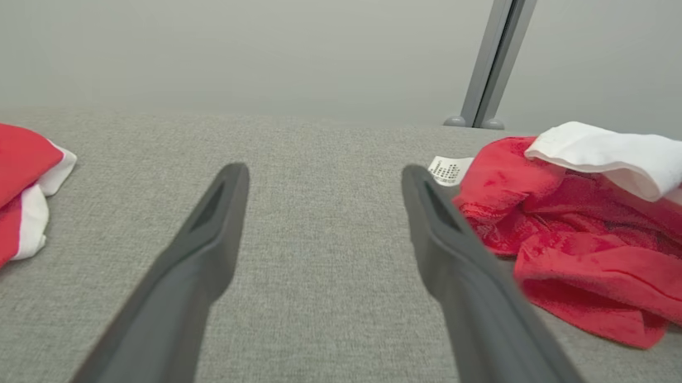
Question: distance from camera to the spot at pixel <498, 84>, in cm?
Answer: 68.2cm

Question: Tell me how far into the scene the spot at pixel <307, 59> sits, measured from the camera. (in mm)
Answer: 646mm

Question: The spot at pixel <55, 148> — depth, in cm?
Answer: 27.8cm

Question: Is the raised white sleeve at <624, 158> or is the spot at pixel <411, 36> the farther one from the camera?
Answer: the spot at pixel <411, 36>

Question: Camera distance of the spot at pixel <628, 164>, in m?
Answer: 0.214m

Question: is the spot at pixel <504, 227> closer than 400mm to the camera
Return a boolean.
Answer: true

